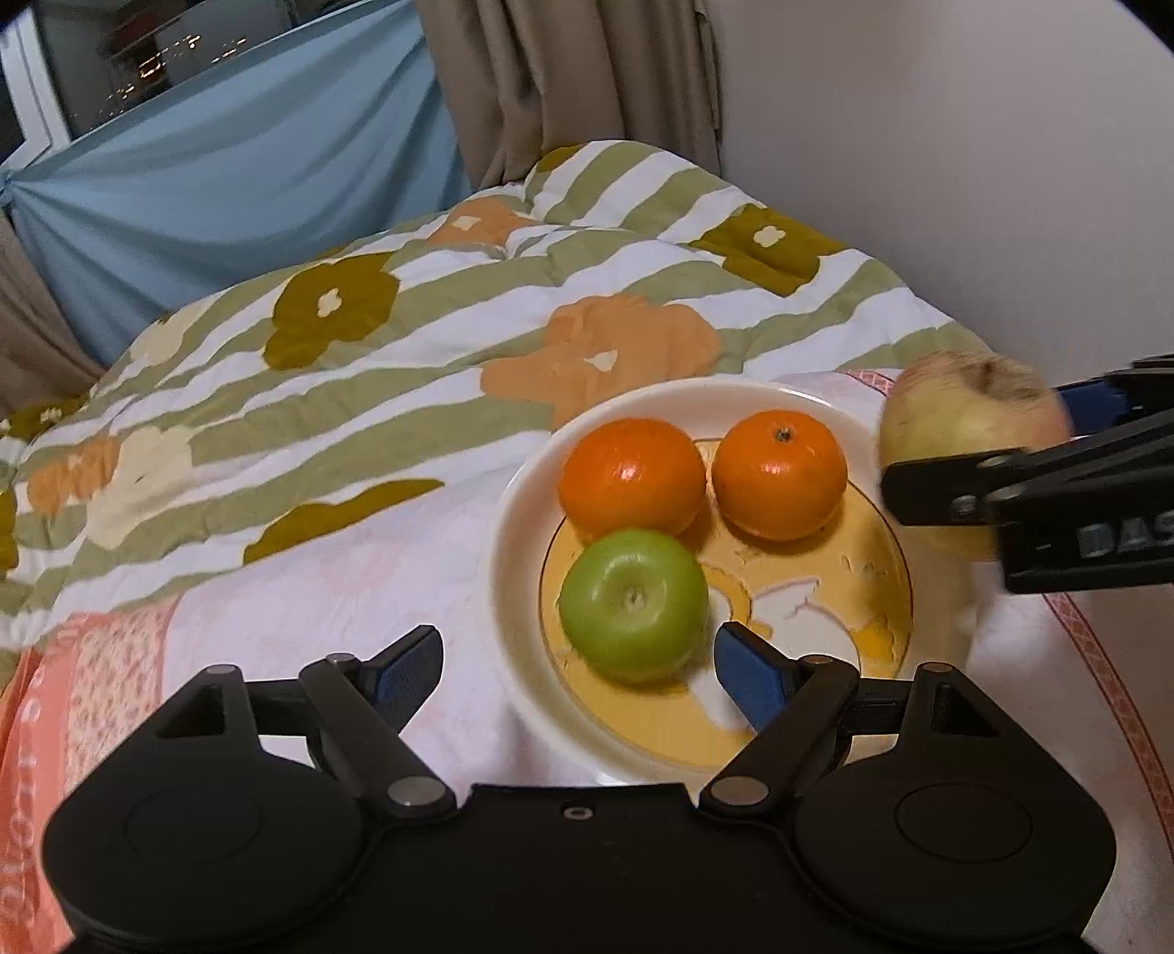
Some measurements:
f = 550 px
If the small green apple stays put, does the pink patterned cloth near column 309, row 588 need a nudge closer to the camera or farther from the camera to meet it?
a. closer b. farther

a

Which side of the cream plate near column 514, row 514 is the pink patterned cloth near column 309, row 588 on in the image, left or right?
a. left b. right

a

Find the small green apple in the image. Is the pink patterned cloth near column 309, row 588 to the right or left of it?
a. left b. right

a

Is the small green apple less wide than 7 cm?
a. Yes b. No

a

